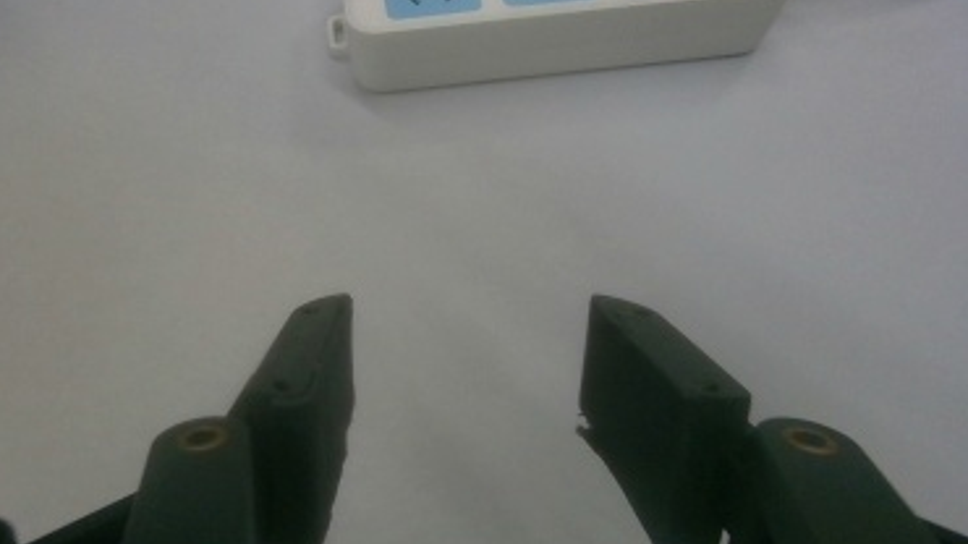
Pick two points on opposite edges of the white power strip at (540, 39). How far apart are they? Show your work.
Real size ≈ 17.2 cm
Edge pixels: (330, 39), (760, 39)
Size in pixels = 760 - 330 = 430 px
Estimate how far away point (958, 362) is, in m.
0.168
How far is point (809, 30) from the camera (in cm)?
23.7
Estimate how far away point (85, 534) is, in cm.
6.2
